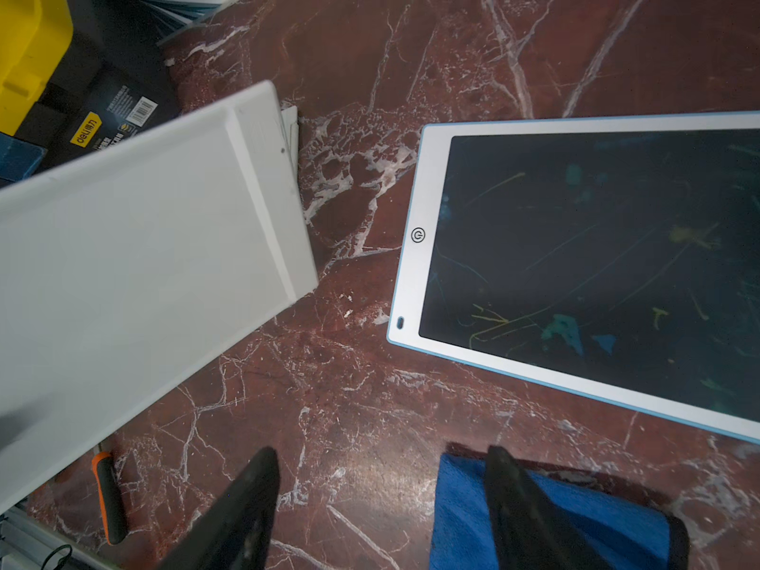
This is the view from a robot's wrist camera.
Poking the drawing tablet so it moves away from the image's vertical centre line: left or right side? left
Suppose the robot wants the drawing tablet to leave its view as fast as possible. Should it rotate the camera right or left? left
